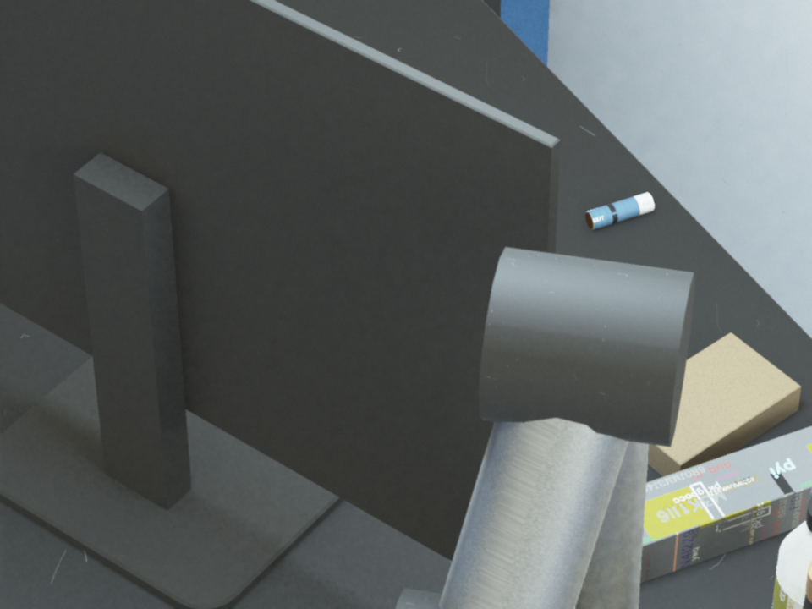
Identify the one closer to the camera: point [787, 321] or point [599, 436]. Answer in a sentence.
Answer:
Comparing point [787, 321] and point [599, 436], the smaller distance from the camera belongs to point [599, 436].
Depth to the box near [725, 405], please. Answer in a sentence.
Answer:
From where the picture was taken, the box near [725, 405] is about 2.07 meters away.
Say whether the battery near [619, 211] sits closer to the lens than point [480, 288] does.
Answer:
No
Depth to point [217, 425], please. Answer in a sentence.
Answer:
The distance from the camera to point [217, 425] comes out to 1.97 meters.
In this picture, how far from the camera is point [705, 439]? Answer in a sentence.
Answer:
Seen from the camera, point [705, 439] lies at a depth of 2.05 meters.
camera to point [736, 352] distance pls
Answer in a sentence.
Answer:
The depth of point [736, 352] is 2.11 meters.
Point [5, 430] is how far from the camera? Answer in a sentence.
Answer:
The picture puts point [5, 430] at a depth of 2.07 meters.
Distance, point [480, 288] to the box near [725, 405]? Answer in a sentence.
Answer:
distance from point [480, 288] to the box near [725, 405] is roughly 0.41 meters
